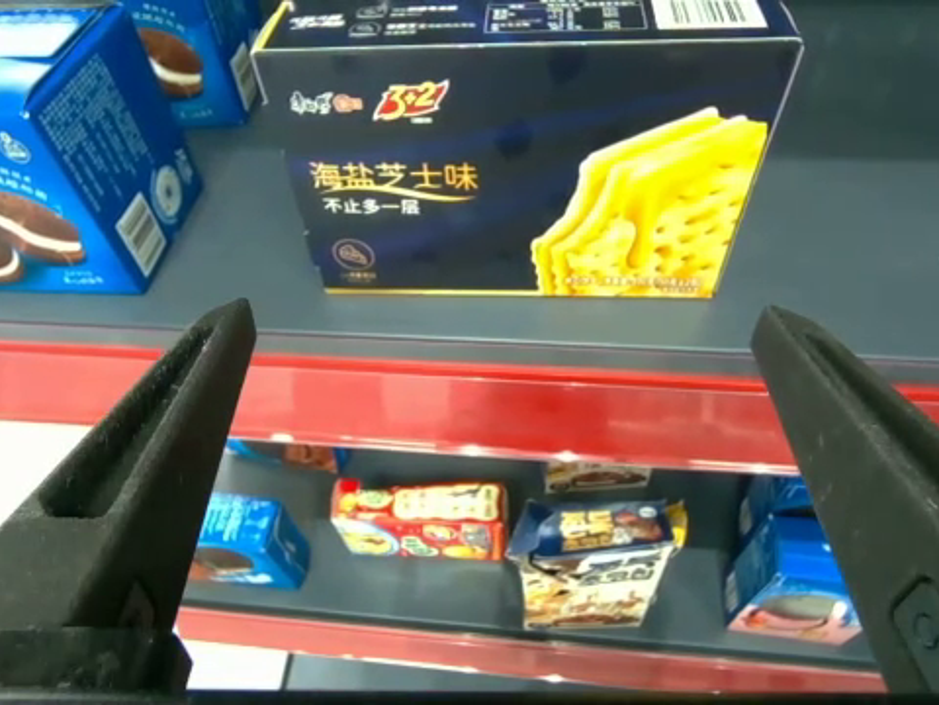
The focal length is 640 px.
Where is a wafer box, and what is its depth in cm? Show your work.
Location: (525, 138)
Edges: (286, 148), (765, 148)
Size in the image = 765 − 286 = 479 px
Physical size ≈ 15.3 cm
Distance from the camera = focal length × physical size ÷ size in the image = 640 × 15.3 ÷ 479 = 20.4 cm
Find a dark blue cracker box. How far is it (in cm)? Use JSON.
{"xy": [12, 173], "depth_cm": 22.7}
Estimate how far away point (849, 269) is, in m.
0.260
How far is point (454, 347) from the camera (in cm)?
24.7
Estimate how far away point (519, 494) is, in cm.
59.2
